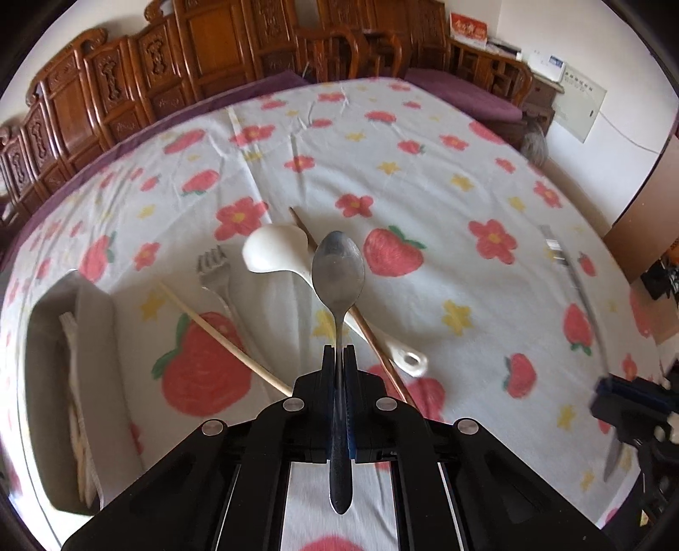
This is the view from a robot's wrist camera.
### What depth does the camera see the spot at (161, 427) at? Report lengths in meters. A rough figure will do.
Estimated at 0.14 m.

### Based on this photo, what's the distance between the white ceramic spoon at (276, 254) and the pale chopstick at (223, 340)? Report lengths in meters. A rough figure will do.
0.07 m or so.

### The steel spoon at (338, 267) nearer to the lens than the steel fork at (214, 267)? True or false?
True

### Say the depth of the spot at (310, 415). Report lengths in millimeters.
Around 78 mm.

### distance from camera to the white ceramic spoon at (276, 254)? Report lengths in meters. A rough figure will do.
The depth is 0.18 m.

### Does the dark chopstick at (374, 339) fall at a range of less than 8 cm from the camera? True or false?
False

